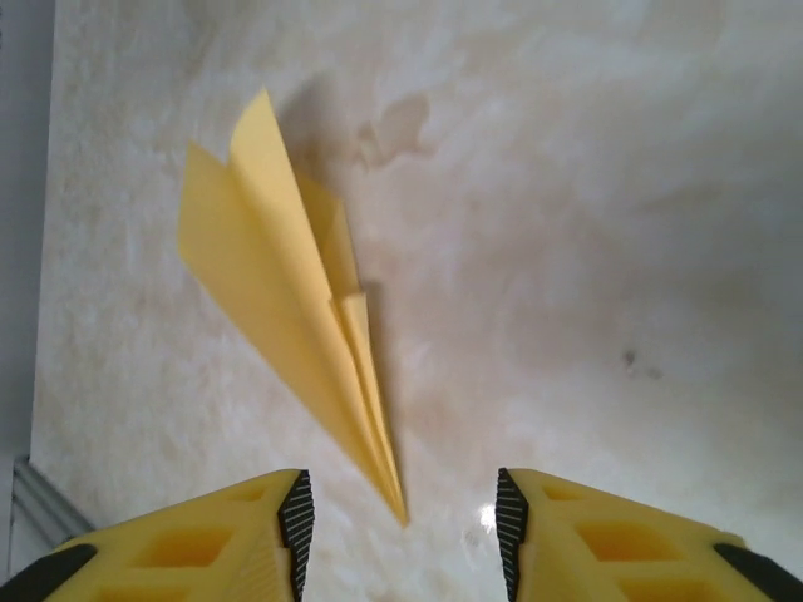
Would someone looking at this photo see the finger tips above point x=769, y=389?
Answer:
no
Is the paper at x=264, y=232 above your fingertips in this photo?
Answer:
yes
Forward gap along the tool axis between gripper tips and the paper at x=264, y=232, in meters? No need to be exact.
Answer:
0.15 meters
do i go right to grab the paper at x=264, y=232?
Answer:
no
